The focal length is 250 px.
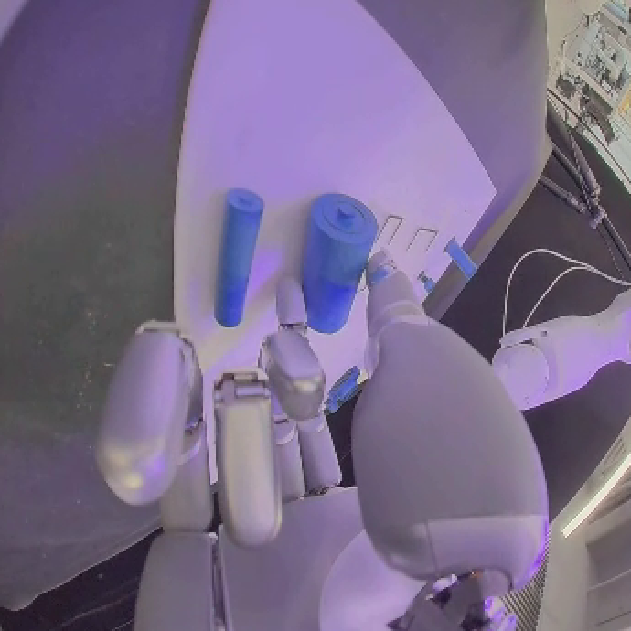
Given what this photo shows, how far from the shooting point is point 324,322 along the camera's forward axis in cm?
13.7

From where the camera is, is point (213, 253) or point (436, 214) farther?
point (436, 214)

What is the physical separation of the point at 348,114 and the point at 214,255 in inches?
2.98

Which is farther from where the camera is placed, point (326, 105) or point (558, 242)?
point (558, 242)

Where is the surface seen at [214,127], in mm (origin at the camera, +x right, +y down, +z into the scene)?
(-34, -50, 70)

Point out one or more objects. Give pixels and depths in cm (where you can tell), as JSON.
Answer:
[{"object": "white board", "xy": [280, 74]}, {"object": "thick blue cylinder", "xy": [335, 260], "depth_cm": 11.1}, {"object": "thinner blue peg", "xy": [238, 256], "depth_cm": 9.1}]

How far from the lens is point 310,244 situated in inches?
4.62

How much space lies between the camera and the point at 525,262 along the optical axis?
555 millimetres

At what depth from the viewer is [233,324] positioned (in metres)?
0.112

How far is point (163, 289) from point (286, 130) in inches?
2.85

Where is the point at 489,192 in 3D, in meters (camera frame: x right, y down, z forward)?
(0.235, -0.144, 0.274)

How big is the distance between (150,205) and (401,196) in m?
0.151

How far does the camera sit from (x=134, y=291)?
0.287 ft

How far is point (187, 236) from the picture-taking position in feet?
0.290

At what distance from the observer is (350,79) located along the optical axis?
84 millimetres

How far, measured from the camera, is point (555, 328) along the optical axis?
26.9cm

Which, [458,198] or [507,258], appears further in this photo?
[507,258]

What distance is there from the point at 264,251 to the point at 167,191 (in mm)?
53
